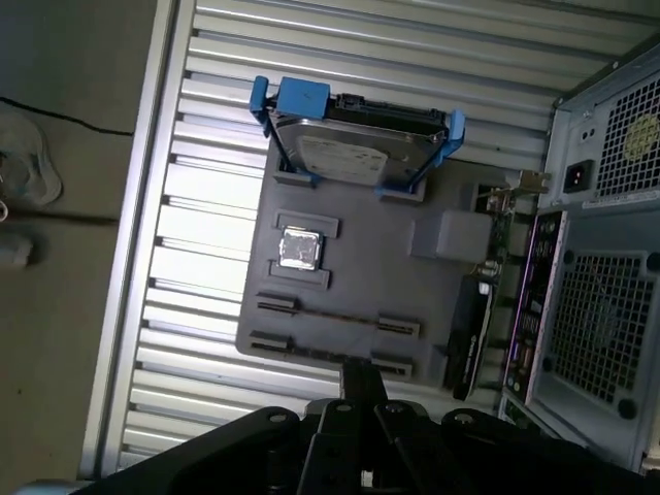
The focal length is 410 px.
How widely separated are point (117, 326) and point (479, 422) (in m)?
0.360

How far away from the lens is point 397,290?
0.367 m

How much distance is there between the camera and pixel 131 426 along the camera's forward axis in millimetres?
381

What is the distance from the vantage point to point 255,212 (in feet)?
1.228

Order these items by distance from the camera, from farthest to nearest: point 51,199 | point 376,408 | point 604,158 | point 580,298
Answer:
point 51,199 > point 604,158 > point 580,298 > point 376,408

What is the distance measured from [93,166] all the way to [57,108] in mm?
213

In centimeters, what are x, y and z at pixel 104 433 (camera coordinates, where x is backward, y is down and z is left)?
(-38.4, 17.3, 21.5)

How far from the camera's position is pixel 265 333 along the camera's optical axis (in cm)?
36.5

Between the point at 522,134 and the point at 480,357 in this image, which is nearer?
the point at 480,357

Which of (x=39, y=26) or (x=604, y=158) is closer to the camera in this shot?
(x=604, y=158)

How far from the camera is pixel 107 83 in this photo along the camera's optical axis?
1.187 m

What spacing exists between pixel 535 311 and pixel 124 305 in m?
0.365

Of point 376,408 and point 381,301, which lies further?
point 381,301

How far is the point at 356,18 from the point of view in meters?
0.372

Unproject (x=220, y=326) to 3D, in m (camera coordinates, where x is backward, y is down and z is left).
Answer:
(-0.377, 0.069, 0.102)

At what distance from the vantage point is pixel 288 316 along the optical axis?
0.359 m

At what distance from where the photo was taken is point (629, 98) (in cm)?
28.8

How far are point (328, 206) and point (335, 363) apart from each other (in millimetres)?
141

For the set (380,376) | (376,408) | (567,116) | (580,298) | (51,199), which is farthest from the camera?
(51,199)

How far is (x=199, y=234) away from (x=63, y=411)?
1.171 meters

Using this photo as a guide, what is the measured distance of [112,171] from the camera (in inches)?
46.35

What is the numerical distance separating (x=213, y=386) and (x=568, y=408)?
289 millimetres

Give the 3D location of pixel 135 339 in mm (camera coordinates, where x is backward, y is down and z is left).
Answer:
(-378, 82, 182)
